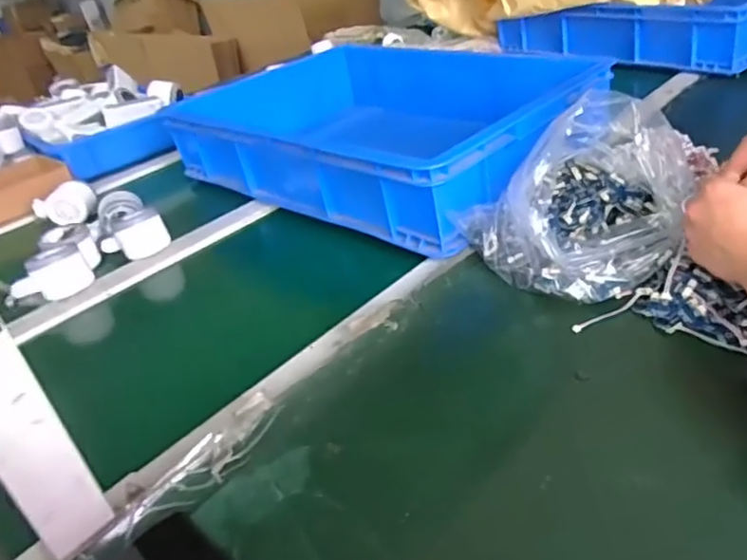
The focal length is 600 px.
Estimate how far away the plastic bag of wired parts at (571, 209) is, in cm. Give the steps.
Edges: (665, 115), (503, 280)
True size ≈ 24.4 cm
Apparent size = √((665 - 503)² + (280 - 115)²) = 231 px
Depth = focal length × true size / apparent size = 600 × 24.4 / 231 = 63.4 cm
